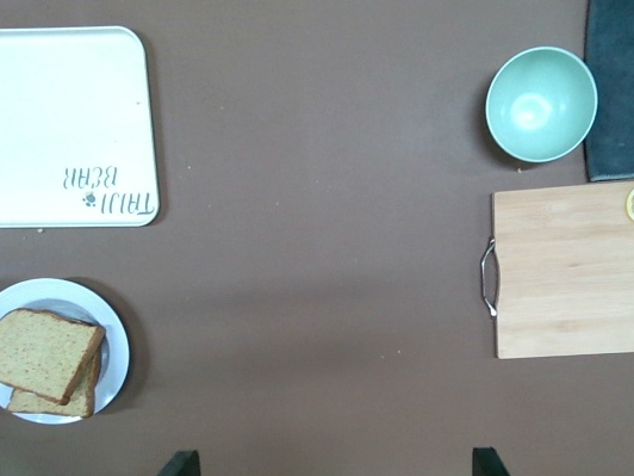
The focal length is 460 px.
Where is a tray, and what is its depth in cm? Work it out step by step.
Location: (62, 125)
Endpoints: (72, 28), (72, 226)
Apparent size = 226 - 28 = 198 px
Actual size ≈ 26.9 cm
Distance from the camera = focal length · actual size / apparent size = 460 · 26.9 / 198 = 62.5 cm
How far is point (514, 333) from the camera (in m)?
0.65
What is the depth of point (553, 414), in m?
0.68
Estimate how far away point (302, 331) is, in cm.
68.3
